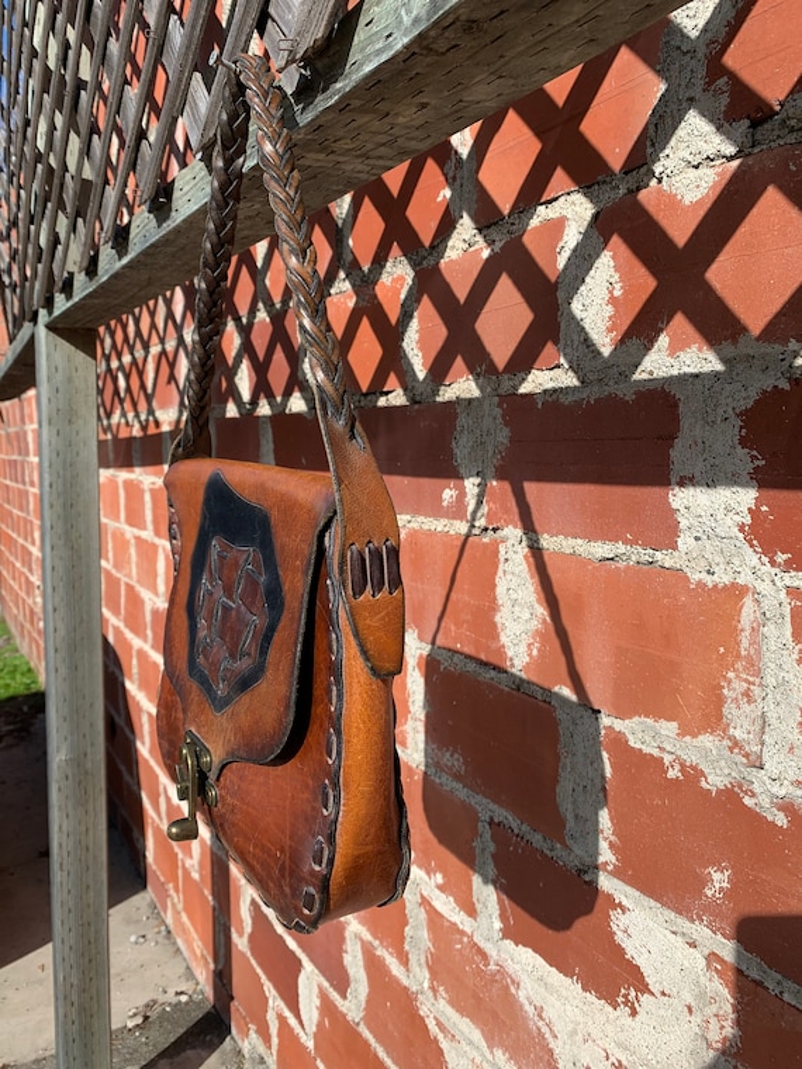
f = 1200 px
Input: distance camera the brown leather handbag
In meters, please.
Output: It's roughly 0.766 metres from the lens.
Input: Is the camera closer to the braided leather strap at (324, 367) than to the brass clasp?
Output: Yes
Input: How far from the camera would you say the surface at (297, 642) is in meters?
Output: That's 0.747 metres.
Input: What's the camera's distance to the surface at (702, 104) in meters?
Output: About 0.836 metres.
Input: Looking at this photo, what's the depth of the surface at (629, 334) in meters?
Output: The camera is 0.906 metres from the surface at (629, 334).
